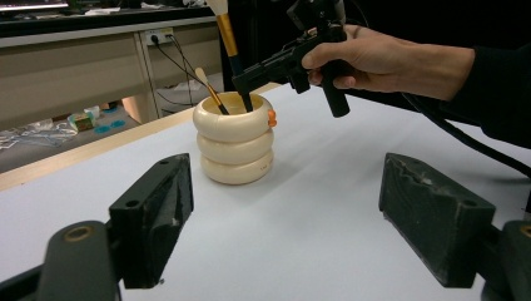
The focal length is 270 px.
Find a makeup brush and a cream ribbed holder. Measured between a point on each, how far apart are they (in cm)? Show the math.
Makeup brush: at (199, 72), depth ≈ 35.5 cm
Cream ribbed holder: at (234, 134), depth ≈ 31.6 cm
Difference in the image plane ≈ 9.8 cm
Depth difference = 35.5 - 31.6 = 3.9 cm
Total distance = sqrt(difference in the image plane^2 + depth difference^2) = sqrt(9.8^2 + 3.9^2) = 10.5 cm
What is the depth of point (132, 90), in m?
1.60
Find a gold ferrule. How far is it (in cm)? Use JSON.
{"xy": [223, 21], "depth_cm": 31.0}
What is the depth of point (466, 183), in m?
0.36
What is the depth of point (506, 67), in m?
0.27
